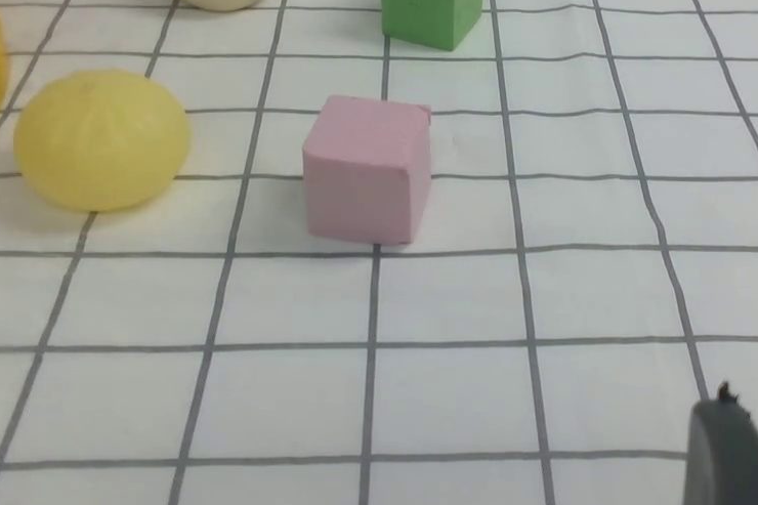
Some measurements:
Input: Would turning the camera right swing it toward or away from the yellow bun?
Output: away from
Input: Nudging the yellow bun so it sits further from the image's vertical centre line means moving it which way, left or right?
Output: left
